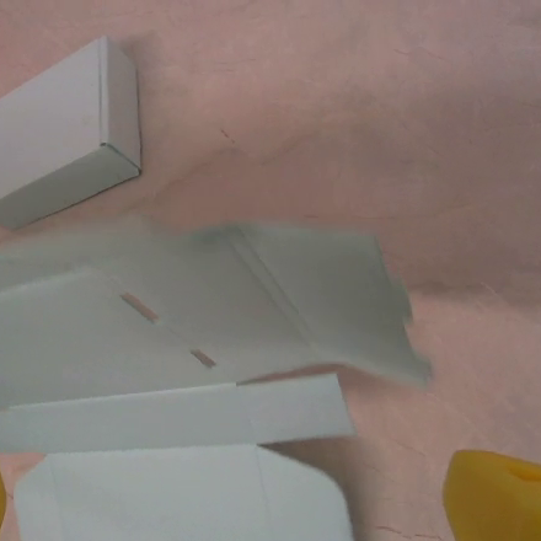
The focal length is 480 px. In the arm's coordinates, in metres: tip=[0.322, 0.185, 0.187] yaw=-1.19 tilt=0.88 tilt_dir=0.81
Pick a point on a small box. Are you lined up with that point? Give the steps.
Small box: pixel (57, 140)
Where the gripper would land, going straight down: (381, 461)
Error right in the picture ≈ -0.202 m
Error up in the picture ≈ 0.232 m
Picture right, in the arm's axes = (cos(yaw), sin(yaw)) = (cos(-1.19), sin(-1.19)) = (0.372, -0.928)
Picture up, in the arm's axes = (-sin(yaw), cos(yaw)) = (0.928, 0.372)
Move = error right * picture right + error up * picture up = -0.202 * (0.372, -0.928) + 0.232 * (0.928, 0.372) = (0.140, 0.274) m
New position = tip + move = (0.322, 0.185) + (0.140, 0.274) = (0.462, 0.459) m
Length of the move = sqrt(0.140^2 + 0.274^2) = 0.308 m
Lined up (within 0.02 m)? 0.308 >= 0.02, so no
